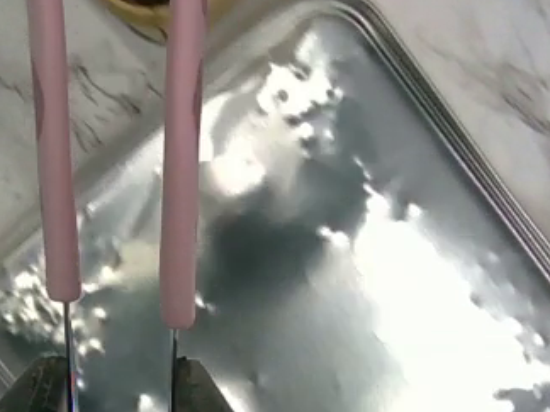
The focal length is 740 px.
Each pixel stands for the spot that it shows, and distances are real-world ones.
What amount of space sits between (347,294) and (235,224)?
46mm

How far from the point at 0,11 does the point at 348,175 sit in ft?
0.437

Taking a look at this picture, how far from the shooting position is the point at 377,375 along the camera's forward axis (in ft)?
0.880

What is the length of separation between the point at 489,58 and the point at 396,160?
44 millimetres

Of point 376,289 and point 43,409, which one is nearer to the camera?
point 43,409

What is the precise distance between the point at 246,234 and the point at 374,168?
48 millimetres

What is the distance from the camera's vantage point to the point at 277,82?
258mm

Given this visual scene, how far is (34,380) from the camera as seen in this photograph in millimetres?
120

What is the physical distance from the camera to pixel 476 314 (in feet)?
0.883

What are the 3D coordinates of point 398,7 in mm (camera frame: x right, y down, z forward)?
(39, -65, 259)

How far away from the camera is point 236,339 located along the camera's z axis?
0.264 meters

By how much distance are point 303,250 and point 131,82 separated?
3.28 inches

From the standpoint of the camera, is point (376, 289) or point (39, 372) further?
point (376, 289)

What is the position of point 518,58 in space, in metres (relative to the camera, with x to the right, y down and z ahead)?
(0.078, -0.048, 0.264)

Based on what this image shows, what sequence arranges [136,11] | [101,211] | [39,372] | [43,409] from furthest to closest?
[101,211], [136,11], [39,372], [43,409]

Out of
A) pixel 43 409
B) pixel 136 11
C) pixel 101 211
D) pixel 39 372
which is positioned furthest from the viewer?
pixel 101 211

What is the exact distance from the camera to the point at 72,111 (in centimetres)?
25.5

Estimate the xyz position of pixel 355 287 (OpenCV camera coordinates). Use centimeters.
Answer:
(2.7, 2.9, 26.5)

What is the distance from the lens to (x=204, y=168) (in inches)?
10.16

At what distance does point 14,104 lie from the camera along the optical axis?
0.834 ft

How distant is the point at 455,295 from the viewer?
0.879 feet

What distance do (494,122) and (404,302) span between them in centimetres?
6.7
